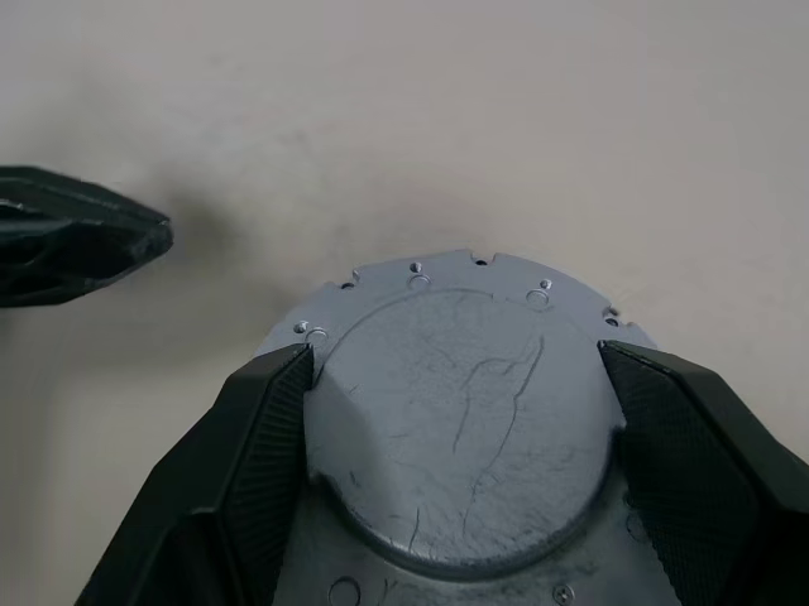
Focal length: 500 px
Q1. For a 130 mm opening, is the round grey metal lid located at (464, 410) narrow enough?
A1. yep

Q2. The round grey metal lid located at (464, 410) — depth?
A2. 89 mm

